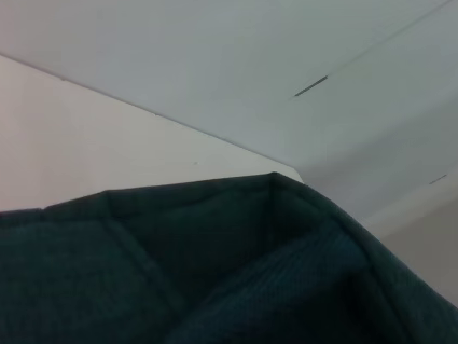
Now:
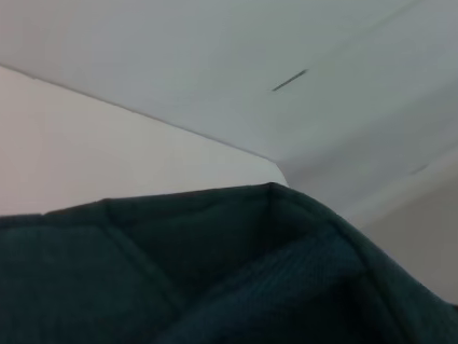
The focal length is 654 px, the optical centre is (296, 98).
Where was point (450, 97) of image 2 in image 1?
out of view
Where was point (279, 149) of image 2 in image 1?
[299, 155]
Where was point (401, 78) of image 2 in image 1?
[419, 86]
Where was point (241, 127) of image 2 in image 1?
[262, 133]
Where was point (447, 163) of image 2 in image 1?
out of view
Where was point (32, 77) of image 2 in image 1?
[63, 79]
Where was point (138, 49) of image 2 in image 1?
[163, 54]
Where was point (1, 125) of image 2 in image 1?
[34, 124]
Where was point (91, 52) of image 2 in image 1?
[118, 56]
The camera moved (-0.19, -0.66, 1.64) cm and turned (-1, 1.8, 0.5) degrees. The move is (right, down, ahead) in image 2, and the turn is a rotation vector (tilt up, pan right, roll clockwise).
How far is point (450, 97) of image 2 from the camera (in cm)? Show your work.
In image 1: out of view, so can't triangulate
Estimated depth ≈ 98.8 cm
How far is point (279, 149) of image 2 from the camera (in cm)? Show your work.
In image 1: (299, 155)
Lens distortion: small
With the camera's turn undone = (299, 155) rotated by (1, -1.8, -0.5) degrees = (279, 144)
Disparity in y = 144 − 149 = -5 px, too small to triangulate
Estimated depth ≈ 90.1 cm
